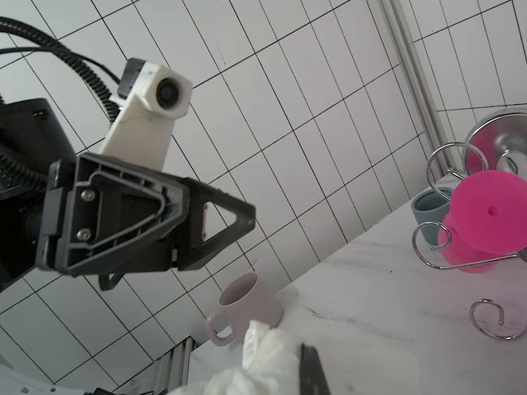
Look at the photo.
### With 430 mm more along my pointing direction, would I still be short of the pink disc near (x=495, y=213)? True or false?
False.

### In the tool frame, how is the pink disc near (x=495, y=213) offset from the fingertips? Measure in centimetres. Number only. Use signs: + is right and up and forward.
[+18.8, -6.9, +19.9]

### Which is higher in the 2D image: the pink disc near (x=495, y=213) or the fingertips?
The pink disc near (x=495, y=213).

